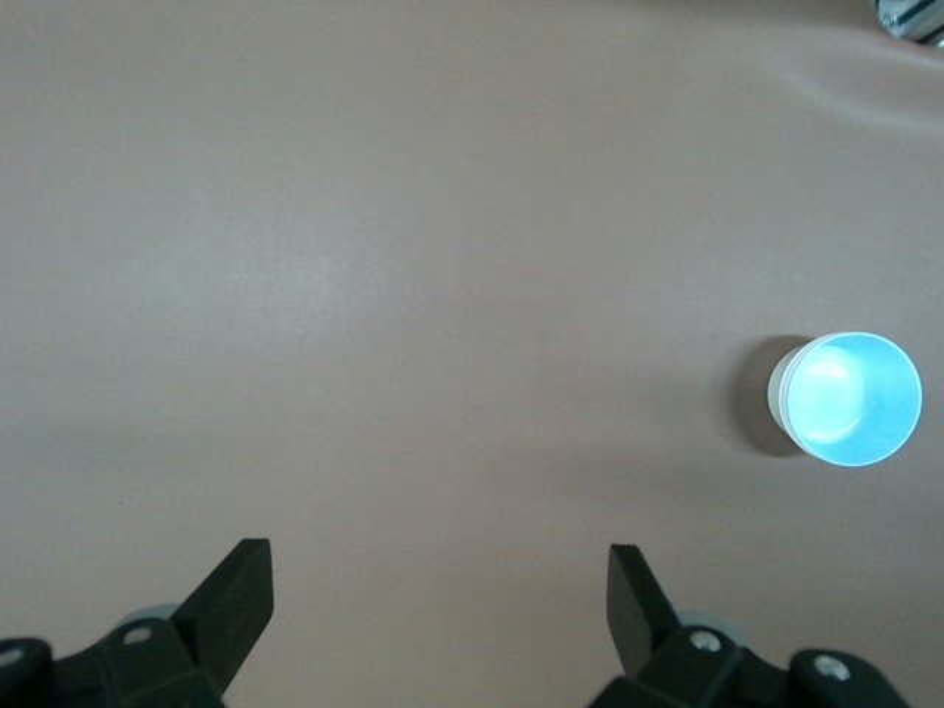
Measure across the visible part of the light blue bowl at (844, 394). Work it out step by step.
Actual span ≈ 12.2 cm
Edge pixels: (845, 332), (845, 465)
Span in the image = 465 − 332 = 133 px
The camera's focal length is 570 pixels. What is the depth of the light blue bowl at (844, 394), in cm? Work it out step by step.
Distance from the camera = focal length × actual span ÷ span in the image = 570 × 12.2 ÷ 133 = 52.3 cm
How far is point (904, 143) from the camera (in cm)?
54.7
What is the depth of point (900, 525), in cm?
56.3
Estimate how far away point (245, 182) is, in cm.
55.0
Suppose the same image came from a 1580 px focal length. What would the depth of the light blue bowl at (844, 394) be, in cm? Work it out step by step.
Distance from the camera = focal length × actual span ÷ span in the image = 1580 × 12.2 ÷ 133 = 144.9 cm
